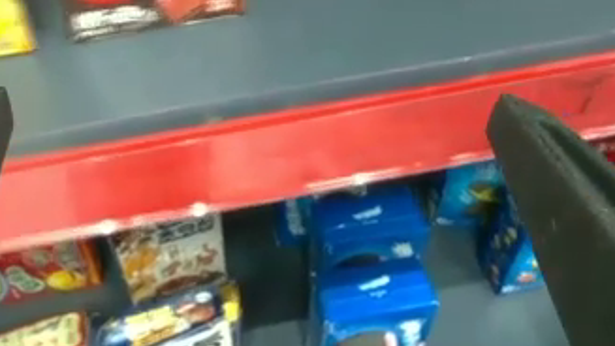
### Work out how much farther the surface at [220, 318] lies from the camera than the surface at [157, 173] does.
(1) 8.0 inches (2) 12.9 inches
1

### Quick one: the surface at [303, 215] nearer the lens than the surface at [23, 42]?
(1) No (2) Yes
1

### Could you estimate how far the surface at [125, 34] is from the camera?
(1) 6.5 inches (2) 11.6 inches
2

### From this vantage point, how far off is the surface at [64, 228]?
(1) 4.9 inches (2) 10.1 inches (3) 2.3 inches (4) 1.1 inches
2

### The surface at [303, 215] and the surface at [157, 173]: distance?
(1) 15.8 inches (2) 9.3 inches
1

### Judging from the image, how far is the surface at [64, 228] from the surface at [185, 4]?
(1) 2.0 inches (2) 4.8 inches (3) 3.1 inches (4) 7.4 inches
2

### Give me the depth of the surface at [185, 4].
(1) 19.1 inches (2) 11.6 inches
2

